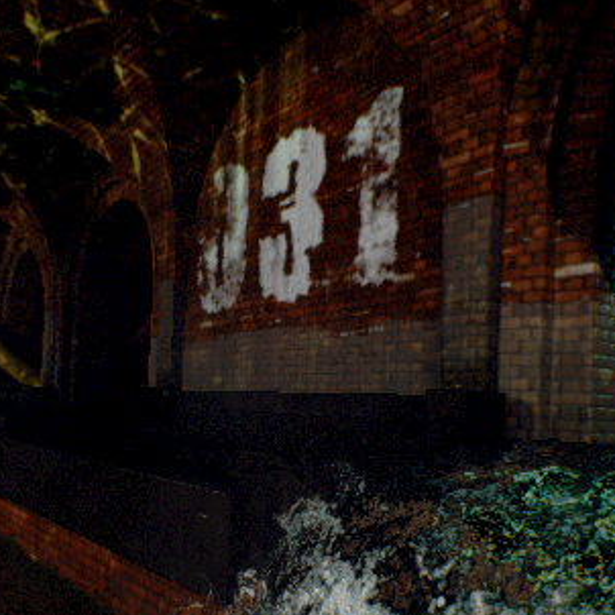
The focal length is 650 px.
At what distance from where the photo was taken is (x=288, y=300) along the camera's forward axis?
7391 millimetres

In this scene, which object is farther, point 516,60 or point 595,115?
point 516,60

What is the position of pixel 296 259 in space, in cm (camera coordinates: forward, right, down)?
(738, -16, -49)

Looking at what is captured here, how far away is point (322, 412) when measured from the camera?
6560 millimetres

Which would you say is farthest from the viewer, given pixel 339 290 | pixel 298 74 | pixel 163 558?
pixel 298 74

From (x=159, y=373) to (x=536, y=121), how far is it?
5933 millimetres

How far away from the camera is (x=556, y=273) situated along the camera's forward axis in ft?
16.6

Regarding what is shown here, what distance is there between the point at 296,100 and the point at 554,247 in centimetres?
380

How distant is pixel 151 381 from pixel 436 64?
592 cm

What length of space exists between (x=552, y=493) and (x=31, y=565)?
197 inches

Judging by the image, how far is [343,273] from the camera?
266 inches

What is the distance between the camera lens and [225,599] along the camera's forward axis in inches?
146

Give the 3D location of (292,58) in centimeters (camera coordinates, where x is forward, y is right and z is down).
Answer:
(792, -22, -281)

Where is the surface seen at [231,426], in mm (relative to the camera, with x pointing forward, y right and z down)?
(7070, -870, 1348)

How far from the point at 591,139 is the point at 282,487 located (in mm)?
3423

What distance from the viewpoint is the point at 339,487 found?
11.3ft

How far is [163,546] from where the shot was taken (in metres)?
4.34

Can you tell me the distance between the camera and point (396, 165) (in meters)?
6.41

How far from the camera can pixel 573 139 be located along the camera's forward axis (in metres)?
5.11

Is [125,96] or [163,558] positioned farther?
[125,96]

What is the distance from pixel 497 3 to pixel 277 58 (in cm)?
351

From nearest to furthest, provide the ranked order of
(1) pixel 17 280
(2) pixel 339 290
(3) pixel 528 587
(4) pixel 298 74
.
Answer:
(3) pixel 528 587
(2) pixel 339 290
(4) pixel 298 74
(1) pixel 17 280
